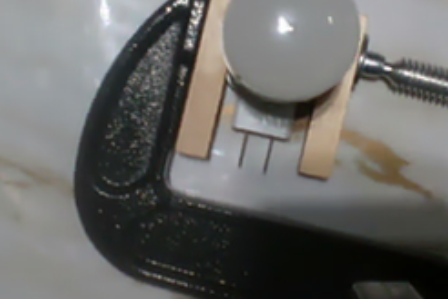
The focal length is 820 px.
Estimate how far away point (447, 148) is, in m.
0.39
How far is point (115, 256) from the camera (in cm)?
38.0
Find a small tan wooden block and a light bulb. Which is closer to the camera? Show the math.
Small tan wooden block: at (326, 137), depth ≈ 37.3 cm
Light bulb: at (290, 31), depth ≈ 27.9 cm
Comparison: 27.9 < 37.3
Closer: light bulb
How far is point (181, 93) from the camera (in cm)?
37.3
